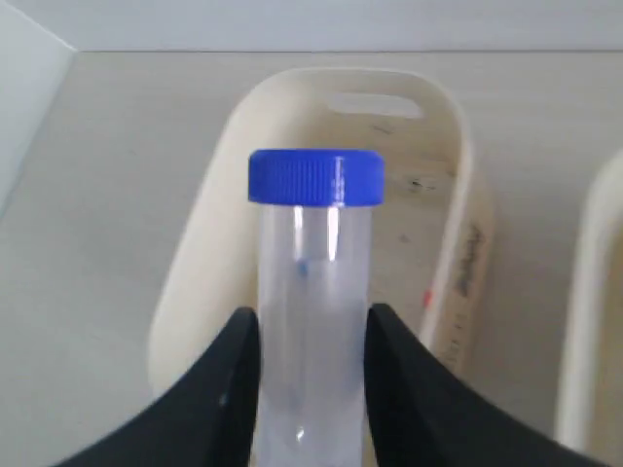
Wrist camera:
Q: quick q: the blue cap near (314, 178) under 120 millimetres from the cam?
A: yes
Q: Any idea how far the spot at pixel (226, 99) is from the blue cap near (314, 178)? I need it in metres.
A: around 0.499 metres
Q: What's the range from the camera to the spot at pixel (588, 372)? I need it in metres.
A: around 0.302 metres
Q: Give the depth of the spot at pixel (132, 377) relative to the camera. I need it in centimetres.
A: around 48.8 centimetres
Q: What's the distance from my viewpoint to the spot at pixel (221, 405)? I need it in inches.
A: around 2.9 inches
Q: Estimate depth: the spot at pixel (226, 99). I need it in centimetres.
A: around 56.8 centimetres
